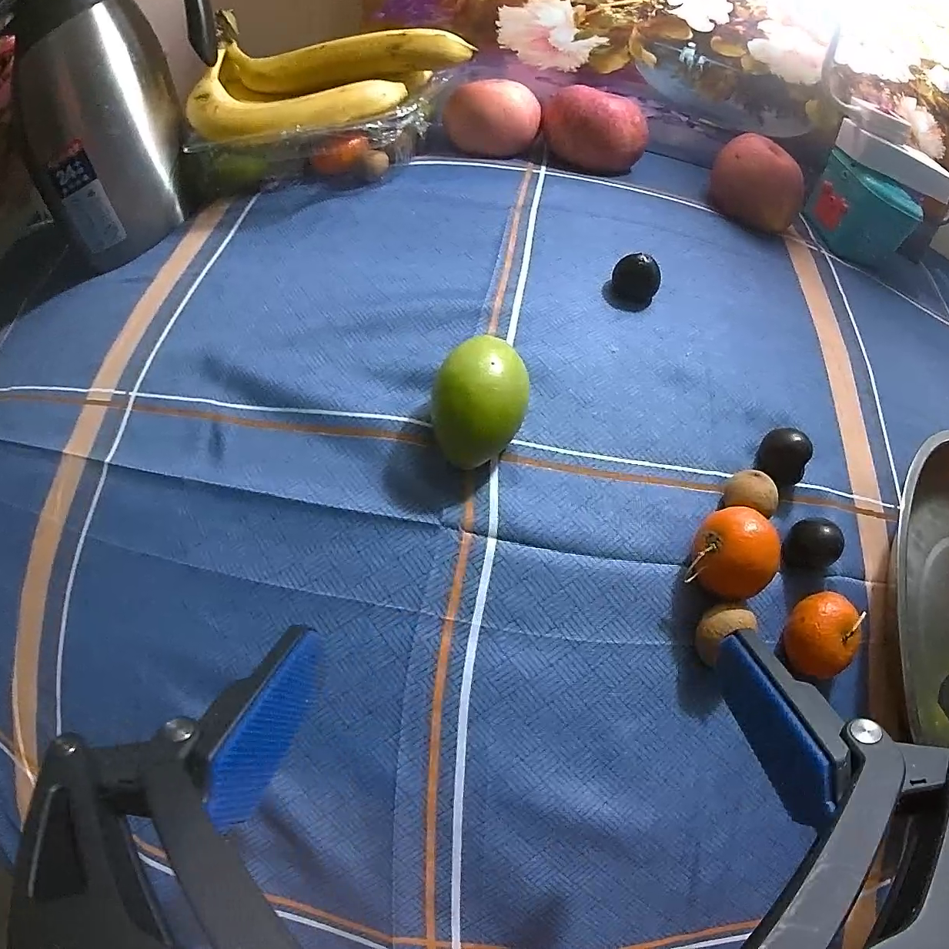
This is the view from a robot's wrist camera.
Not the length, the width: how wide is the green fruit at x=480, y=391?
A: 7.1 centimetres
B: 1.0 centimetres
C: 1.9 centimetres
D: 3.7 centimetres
D: 3.7 centimetres
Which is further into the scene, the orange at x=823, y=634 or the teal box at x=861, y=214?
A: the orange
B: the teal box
B: the teal box
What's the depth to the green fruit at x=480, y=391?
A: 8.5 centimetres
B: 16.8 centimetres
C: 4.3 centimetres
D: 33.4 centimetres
B: 16.8 centimetres
